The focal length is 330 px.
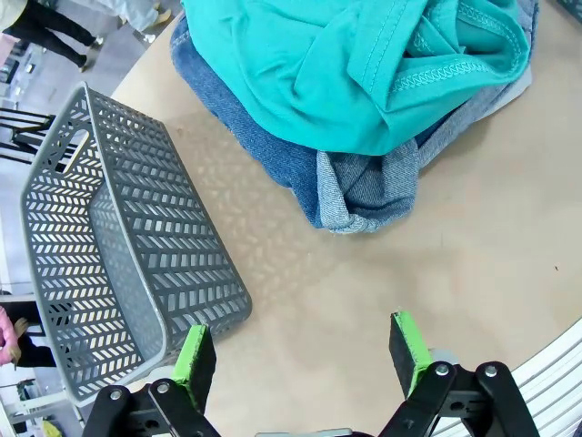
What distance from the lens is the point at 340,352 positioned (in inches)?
10.99

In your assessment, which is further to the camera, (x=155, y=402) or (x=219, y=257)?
(x=219, y=257)

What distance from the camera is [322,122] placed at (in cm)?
17.1

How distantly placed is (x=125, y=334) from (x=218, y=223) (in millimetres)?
215

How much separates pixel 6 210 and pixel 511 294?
14.841ft

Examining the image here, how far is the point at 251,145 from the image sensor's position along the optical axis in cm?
22.2

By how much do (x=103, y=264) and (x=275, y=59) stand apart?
39.0 cm

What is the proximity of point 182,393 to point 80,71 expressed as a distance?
312.9 centimetres

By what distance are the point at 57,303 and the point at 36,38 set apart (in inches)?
107.16

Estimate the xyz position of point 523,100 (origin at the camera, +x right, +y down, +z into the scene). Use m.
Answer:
(0.201, -0.103, 0.219)

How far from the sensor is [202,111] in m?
0.366

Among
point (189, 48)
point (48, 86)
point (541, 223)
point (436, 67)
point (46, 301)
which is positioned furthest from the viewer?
point (48, 86)

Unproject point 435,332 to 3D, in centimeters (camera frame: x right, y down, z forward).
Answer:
(12.1, 9.4, 24.5)

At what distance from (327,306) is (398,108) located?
194mm

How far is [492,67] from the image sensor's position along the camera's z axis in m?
0.133

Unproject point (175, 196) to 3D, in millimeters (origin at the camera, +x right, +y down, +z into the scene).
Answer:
(-116, -24, 320)

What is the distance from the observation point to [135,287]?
1.302 ft

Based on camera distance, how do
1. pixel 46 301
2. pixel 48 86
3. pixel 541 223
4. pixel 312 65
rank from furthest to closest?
pixel 48 86, pixel 46 301, pixel 541 223, pixel 312 65

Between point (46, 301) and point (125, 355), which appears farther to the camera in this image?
point (125, 355)

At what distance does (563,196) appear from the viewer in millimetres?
202

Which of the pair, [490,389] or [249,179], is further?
[249,179]

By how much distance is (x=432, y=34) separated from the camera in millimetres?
131

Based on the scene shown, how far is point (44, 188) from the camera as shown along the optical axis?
1.225 feet
